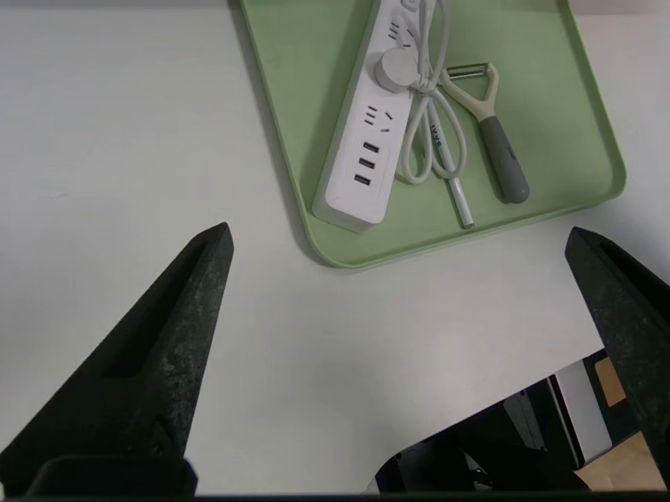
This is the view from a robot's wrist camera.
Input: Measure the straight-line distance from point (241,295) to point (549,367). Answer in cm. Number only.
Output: 28.5
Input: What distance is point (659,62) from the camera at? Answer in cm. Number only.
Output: 56.1
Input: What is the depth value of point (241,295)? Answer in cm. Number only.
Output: 31.7
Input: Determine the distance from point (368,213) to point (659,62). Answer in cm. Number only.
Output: 51.6
